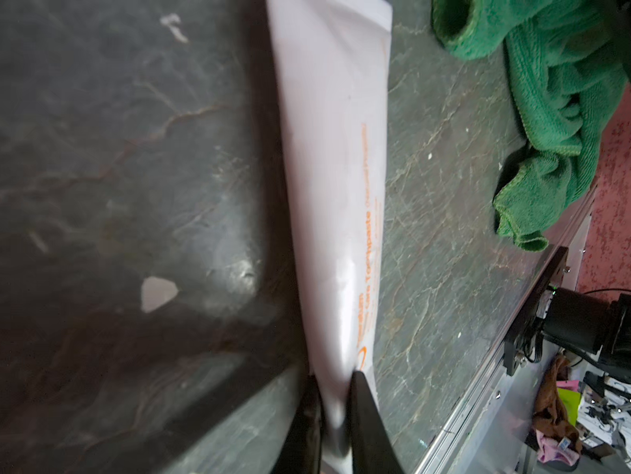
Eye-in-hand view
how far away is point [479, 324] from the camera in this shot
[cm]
23.2
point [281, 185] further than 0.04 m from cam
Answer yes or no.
yes
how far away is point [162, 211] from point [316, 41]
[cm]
5.8
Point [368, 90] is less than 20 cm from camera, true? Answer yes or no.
yes
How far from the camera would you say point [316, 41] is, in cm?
7.2
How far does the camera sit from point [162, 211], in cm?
7.0
